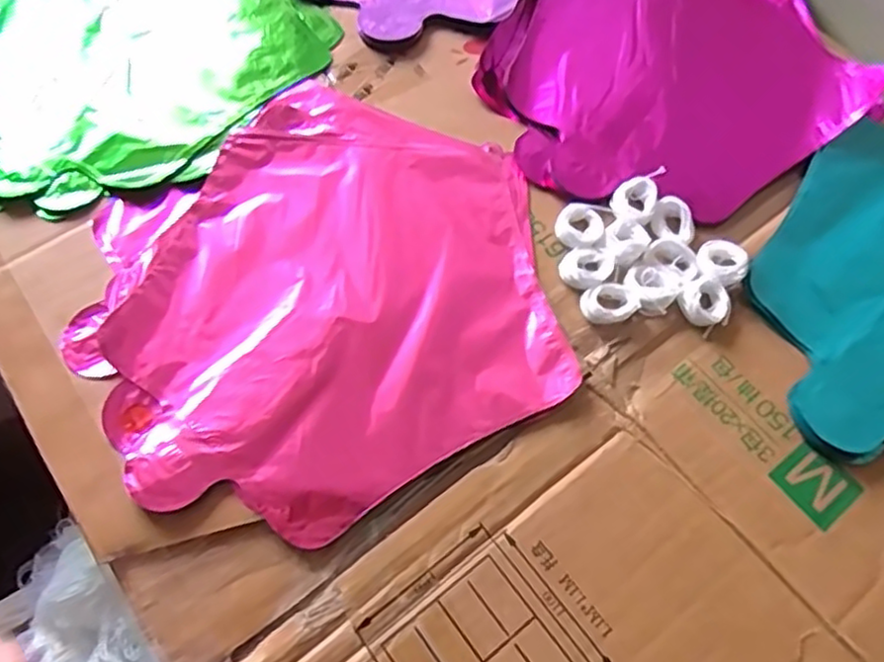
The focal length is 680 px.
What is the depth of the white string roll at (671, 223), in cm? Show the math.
Endpoints: (672, 196), (672, 240)
True span: about 2.5 cm
Span in the image = 240 - 196 = 44 px
Depth = focal length * true span / span in the image = 680 * 2.5 / 44 = 38.6 cm
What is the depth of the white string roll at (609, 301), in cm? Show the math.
Endpoints: (579, 304), (640, 304)
True span: about 3.3 cm
Span in the image = 640 - 579 = 61 px
Depth = focal length * true span / span in the image = 680 * 3.3 / 61 = 36.8 cm
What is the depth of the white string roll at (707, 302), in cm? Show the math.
Endpoints: (677, 301), (731, 301)
True span: about 2.9 cm
Span in the image = 731 - 677 = 54 px
Depth = focal length * true span / span in the image = 680 * 2.9 / 54 = 36.5 cm
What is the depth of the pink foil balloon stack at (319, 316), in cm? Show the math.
Endpoints: (105, 437), (524, 180)
True span: about 27.3 cm
Span in the image = sqrt((524 - 105)^2 + (437 - 180)^2) = 492 px
Depth = focal length * true span / span in the image = 680 * 27.3 / 492 = 37.7 cm
